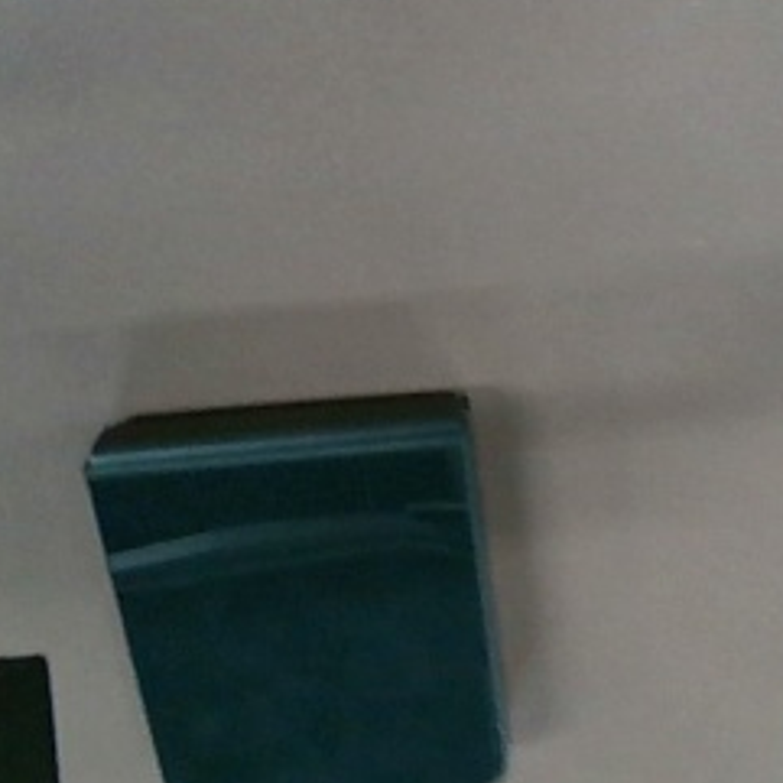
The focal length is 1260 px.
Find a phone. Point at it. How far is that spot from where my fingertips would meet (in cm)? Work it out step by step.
Where the fingertips would meet: at (425, 674), depth ≈ 16.4 cm
Phone: at (303, 602), depth ≈ 23.2 cm
Forward = object depth - fingertip depth = 23.2 - 16.4 = 6.8 cm
Right of the fingertips ≈ -2.7 cm
Down from the fingertips ≈ 1.2 cm
Distance = sqrt(forward^2 + right^2 + down^2) = sqrt(6.8^2 + (-2.7)^2 + 1.2^2) = 7.4 cm
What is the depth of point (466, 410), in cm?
23.1
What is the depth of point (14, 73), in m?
0.22
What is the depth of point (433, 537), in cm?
22.8
